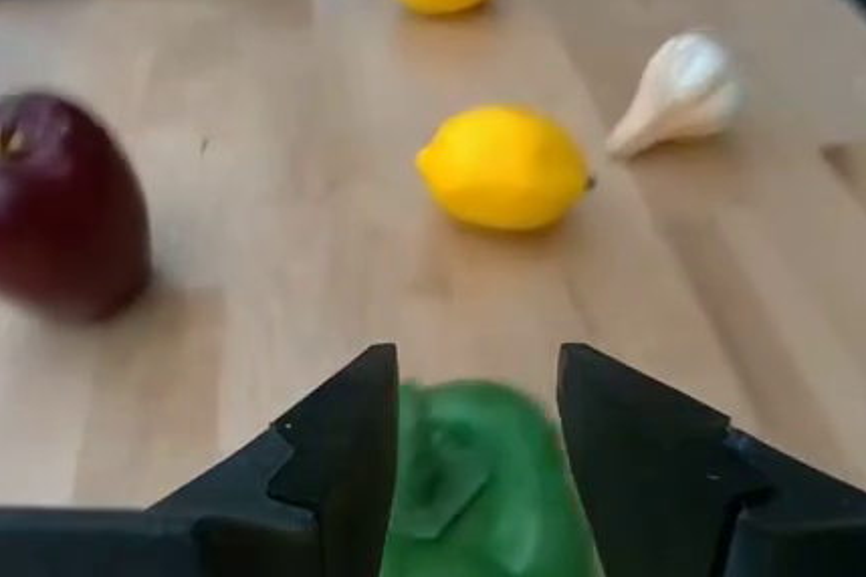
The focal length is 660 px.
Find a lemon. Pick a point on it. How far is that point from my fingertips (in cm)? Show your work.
Where the fingertips would meet: at (481, 386), depth: about 11.0 cm
Lemon: at (499, 164), depth: about 25.4 cm
Ahead = object depth - fingertip depth = 25.4 - 11.0 = 14.4 cm
Right of the fingertips: about 2.0 cm
Down from the fingertips: about -6.1 cm
Distance = sqrt(ahead^2 + right^2 + down^2) = sqrt(14.4^2 + 2.0^2 + (-6.1)^2) = 15.8 cm
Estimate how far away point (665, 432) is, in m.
0.074
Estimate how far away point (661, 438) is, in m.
0.073
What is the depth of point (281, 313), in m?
0.261
